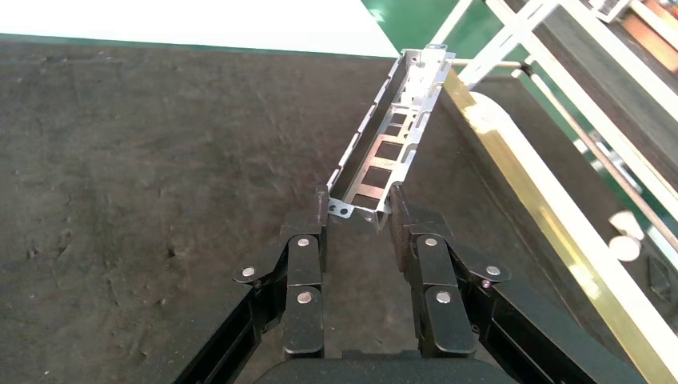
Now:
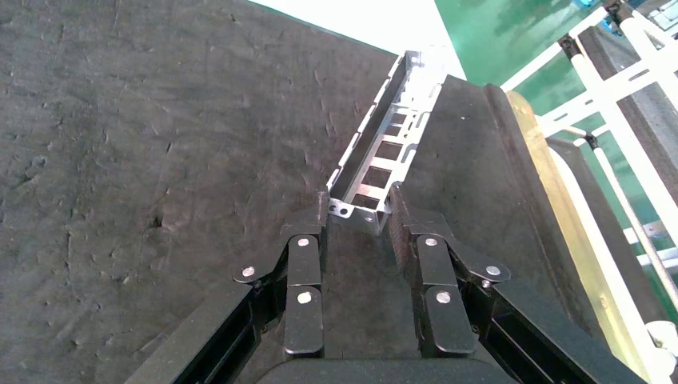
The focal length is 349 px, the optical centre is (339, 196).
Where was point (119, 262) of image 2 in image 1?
[154, 290]
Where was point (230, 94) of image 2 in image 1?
[193, 134]
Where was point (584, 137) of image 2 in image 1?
[518, 67]
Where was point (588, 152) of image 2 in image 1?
[526, 80]
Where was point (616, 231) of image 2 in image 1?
[568, 146]
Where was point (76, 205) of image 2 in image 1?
[106, 258]
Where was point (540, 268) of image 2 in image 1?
[486, 200]
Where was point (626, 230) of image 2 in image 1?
[575, 142]
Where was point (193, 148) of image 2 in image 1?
[179, 187]
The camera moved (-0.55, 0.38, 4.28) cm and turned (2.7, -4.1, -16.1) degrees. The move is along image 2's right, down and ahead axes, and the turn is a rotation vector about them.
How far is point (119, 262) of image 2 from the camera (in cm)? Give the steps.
In image 1: (154, 290)
Lens distortion: small
Corrected for the turn = (154, 290) rotated by (-2.7, 4.1, 16.1) degrees = (163, 253)
Shift in x = 163 - 119 = 44 px
Pixels from centre = 163 - 339 = -176 px
Depth = (focal length * move right - pixels from centre * move ahead) / shift = (349 * (-0.55) - (-176) * 4.28) / 44 = (-191.95 - (-753.28)) / 44 = 561.33 / 44 = 12.8 cm
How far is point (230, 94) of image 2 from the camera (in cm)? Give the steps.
In image 1: (193, 134)
Lens distortion: small
Corrected for the turn = (193, 134) rotated by (-2.7, 4.1, 16.1) degrees = (242, 119)
Shift in y = 119 - 94 = 25 px
Pixels from centre = 119 - 196 = -77 px
Depth = (focal length * move down - pixels from centre * move ahead) / shift = (349 * 0.38 - (-77) * 4.28) / 25 = (132.62 - (-329.56)) / 25 = 462.18 / 25 = 18.5 cm
